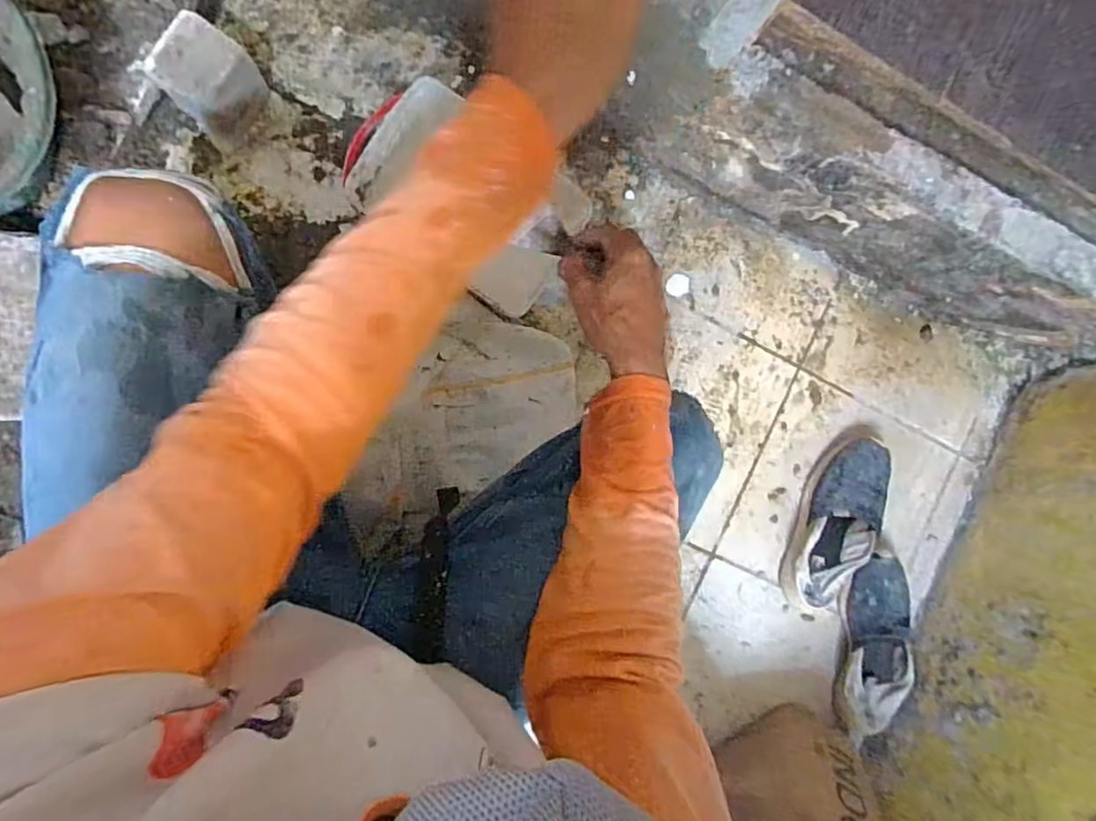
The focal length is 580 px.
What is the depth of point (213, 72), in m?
0.637
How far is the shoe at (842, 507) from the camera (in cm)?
83.3
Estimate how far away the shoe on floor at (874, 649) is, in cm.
85.1
